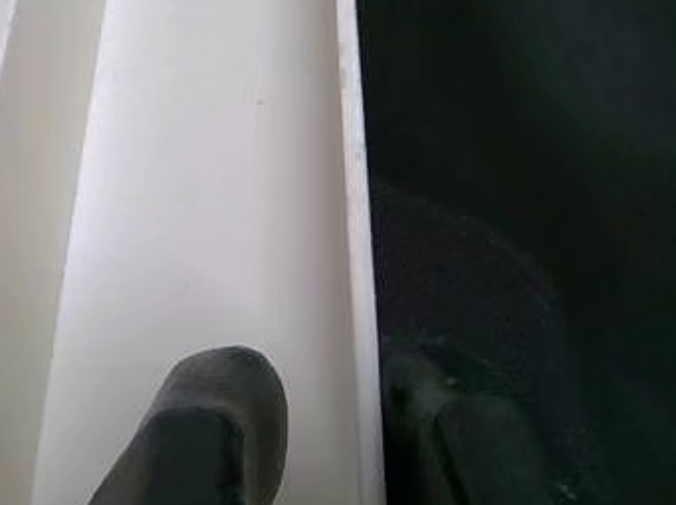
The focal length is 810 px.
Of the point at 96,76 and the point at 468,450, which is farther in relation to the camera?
the point at 96,76

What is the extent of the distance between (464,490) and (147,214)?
0.118 meters

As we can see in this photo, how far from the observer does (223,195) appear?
166mm

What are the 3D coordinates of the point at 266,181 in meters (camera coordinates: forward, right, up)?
(0.163, -0.015, 0.014)

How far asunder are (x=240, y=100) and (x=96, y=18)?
0.053m

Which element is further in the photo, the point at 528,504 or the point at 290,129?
the point at 290,129

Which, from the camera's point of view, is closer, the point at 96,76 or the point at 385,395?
the point at 385,395

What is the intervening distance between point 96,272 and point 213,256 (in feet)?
0.085

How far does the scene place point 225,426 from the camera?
72 mm

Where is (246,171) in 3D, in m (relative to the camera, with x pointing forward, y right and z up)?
(0.167, -0.019, 0.017)

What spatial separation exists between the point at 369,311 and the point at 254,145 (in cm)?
8.0

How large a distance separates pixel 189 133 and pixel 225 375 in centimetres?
10.5

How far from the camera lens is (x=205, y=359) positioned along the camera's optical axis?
9.0 centimetres

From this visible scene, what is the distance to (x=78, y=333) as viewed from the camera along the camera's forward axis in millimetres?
153

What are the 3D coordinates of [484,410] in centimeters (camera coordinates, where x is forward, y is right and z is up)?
(7.4, 1.3, -1.4)

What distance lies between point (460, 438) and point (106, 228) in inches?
4.59

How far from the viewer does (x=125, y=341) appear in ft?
0.494

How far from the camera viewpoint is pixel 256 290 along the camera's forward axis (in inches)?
5.87

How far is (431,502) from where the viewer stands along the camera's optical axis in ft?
0.234

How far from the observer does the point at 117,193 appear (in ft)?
0.572

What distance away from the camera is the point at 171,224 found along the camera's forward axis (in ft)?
0.548
